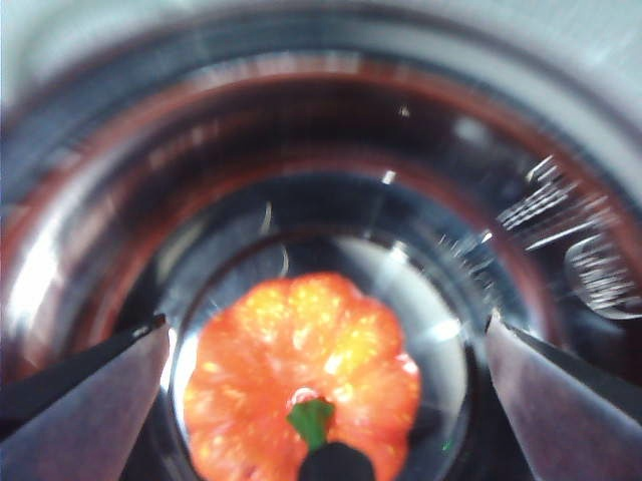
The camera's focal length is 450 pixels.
Prompt: Compute the norm of the vector from pixel <333, 405> to the pumpkin at <302, 377>.
Response: 0.012 meters

Prompt: please estimate depth for pixel <3, 275>
Response: 0.131 meters

Prompt: Length of the straight line joining pixel <545, 241> and pixel <79, 437>?
Response: 0.156 meters

Prompt: What distance is the pumpkin at <302, 377> from the camera at?
Response: 0.134 meters

Prompt: Give the range difference of pixel <558, 264> relative to pixel <79, 437>.
Response: 0.090 meters

Prompt: What's the camera's distance to pixel <286, 330>?
Response: 0.139 meters

